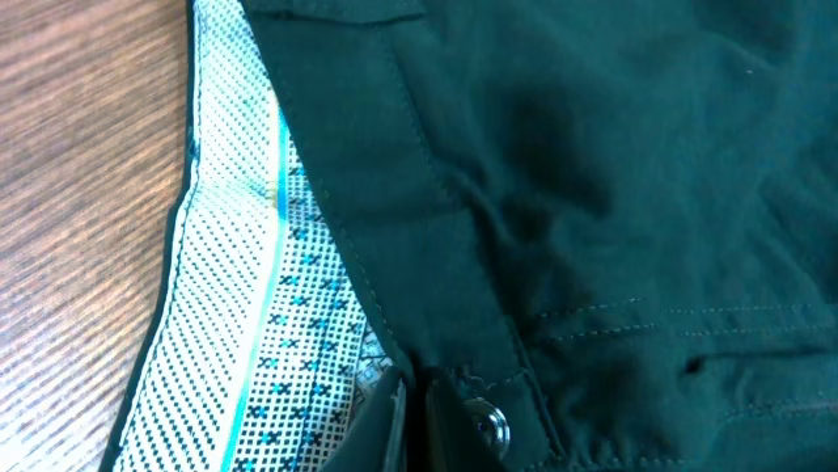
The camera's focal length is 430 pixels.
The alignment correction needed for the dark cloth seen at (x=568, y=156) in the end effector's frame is 4.4 centimeters right and 3.9 centimeters up.
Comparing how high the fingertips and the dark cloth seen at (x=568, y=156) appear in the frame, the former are lower.
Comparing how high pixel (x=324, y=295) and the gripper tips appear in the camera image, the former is higher.
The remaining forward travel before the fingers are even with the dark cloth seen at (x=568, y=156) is 5.1 centimeters.
